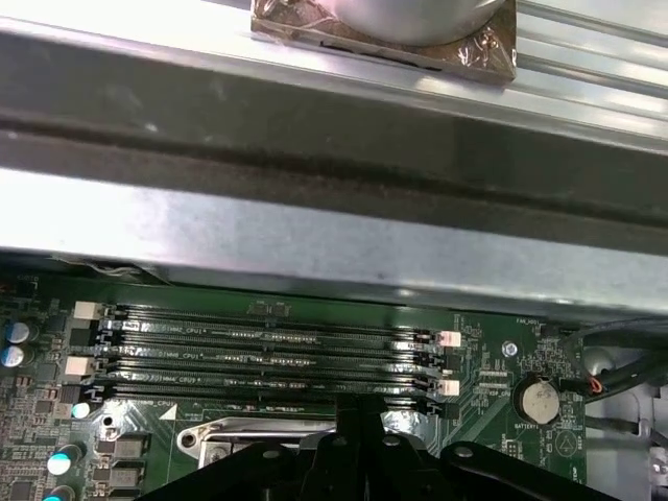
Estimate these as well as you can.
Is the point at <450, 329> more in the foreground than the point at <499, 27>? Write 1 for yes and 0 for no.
1

